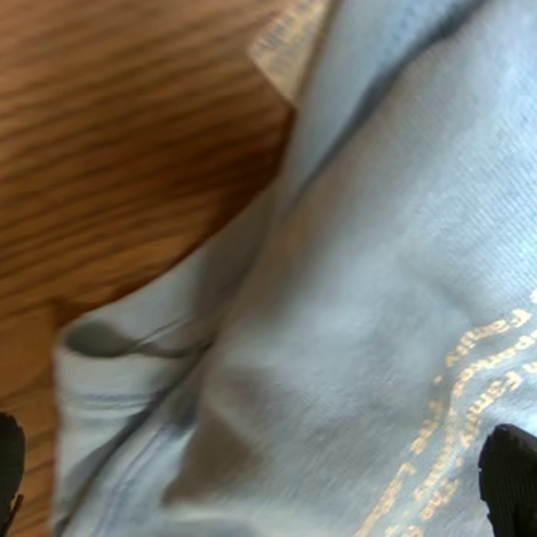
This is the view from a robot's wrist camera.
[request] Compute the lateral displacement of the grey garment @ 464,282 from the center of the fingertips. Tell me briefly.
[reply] 4.8 centimetres right to line up with the grey garment @ 464,282.
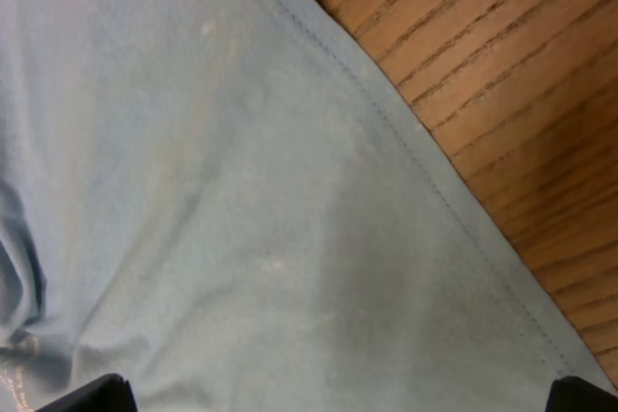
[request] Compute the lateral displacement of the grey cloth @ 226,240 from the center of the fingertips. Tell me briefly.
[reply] 5.0 centimetres left to line up with the grey cloth @ 226,240.
